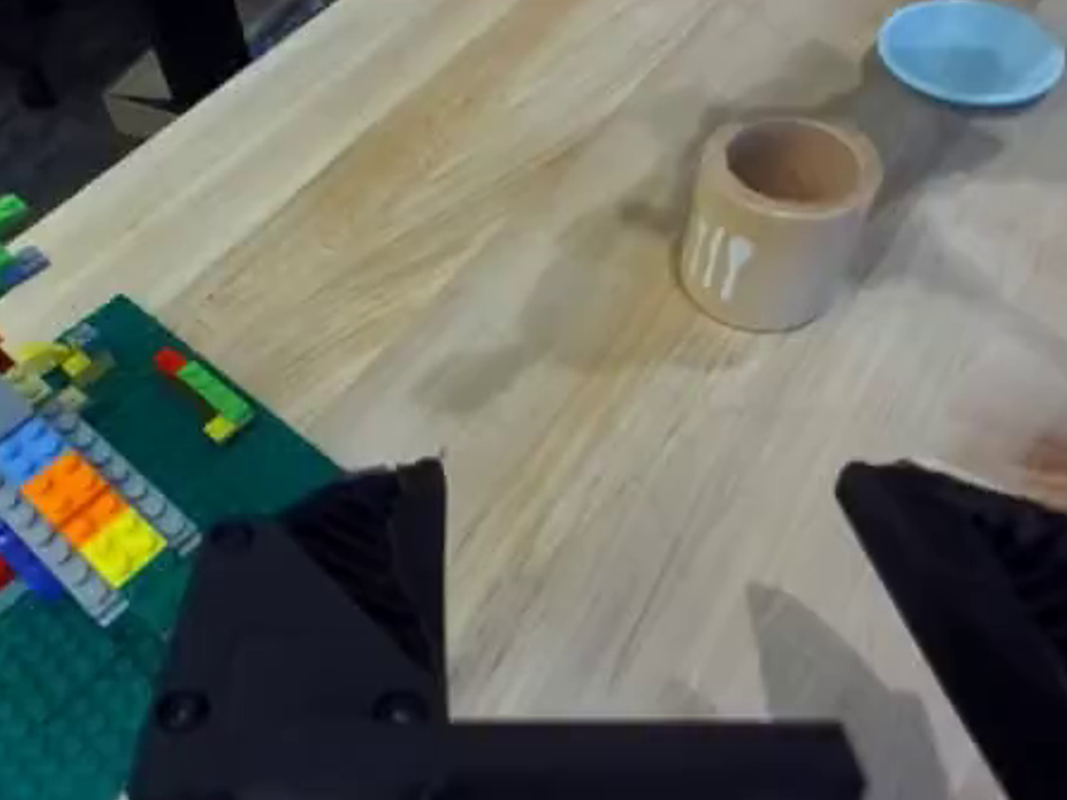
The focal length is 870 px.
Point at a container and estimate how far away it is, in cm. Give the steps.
Pixel: (781, 218)
Endpoints: (737, 328), (807, 117)
Size in the image = √((807 - 737)² + (328 - 117)²) = 222 px
Actual size ≈ 7.7 cm
Depth = focal length · actual size / size in the image = 870 · 7.7 / 222 = 30.2 cm
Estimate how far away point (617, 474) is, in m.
0.30
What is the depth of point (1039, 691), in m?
0.14
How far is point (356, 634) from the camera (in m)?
0.13
